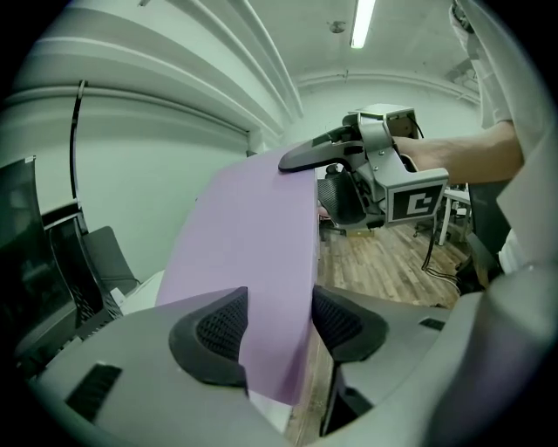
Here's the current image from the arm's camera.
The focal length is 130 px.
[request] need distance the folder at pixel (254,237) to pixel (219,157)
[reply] 1.318 meters.
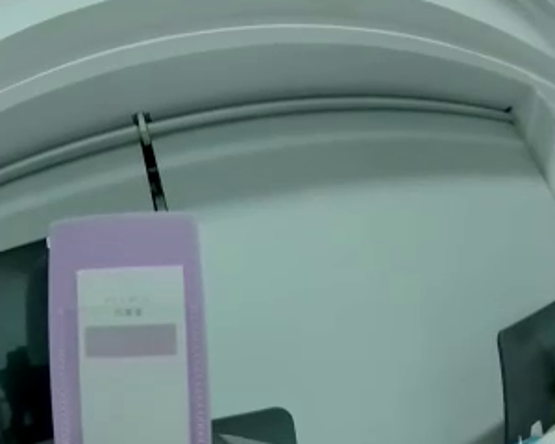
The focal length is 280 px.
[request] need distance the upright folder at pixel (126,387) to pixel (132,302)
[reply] 0.024 meters.
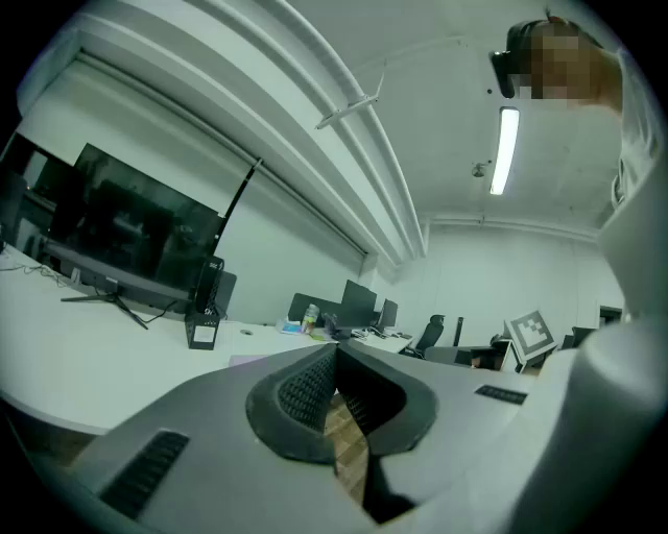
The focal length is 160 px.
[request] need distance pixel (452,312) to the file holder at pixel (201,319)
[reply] 2.945 meters.
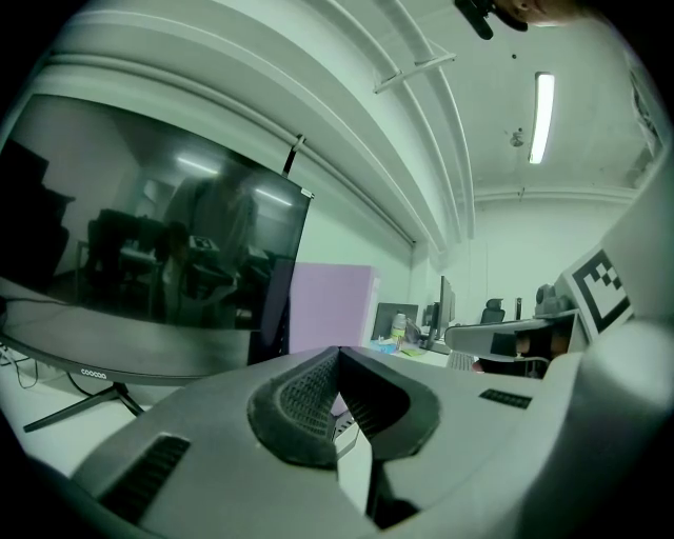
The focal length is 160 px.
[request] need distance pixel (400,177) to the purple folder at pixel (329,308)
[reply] 1.303 meters.
